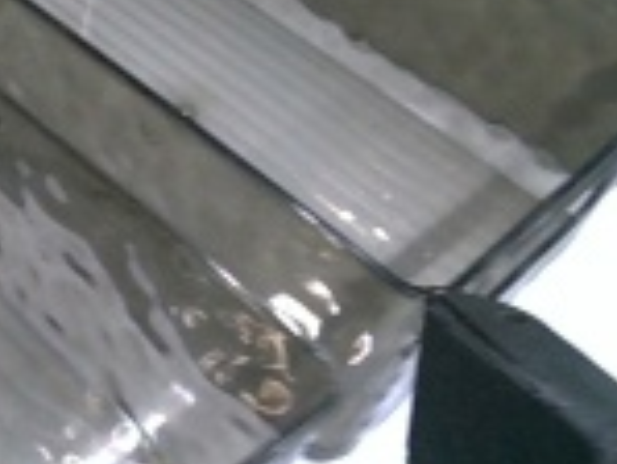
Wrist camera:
which is deeper point <31, 196> or point <569, 35>
point <569, 35>

Say which is more distant from the camera: point <515, 6> or point <242, 205>.
point <515, 6>

Give the depth of point <449, 188> relative to the camera. Report lengths in mm. Digits only.
343

Need depth of point <291, 163> from the camera. Report lengths in mm. Digits only.
334

What distance separates point <242, 205> from point <449, 188>? Report lengths in mm. Digits only.
141

What is the distance between the camera and point <552, 93>? Report lengths in mm. Digits only.
336

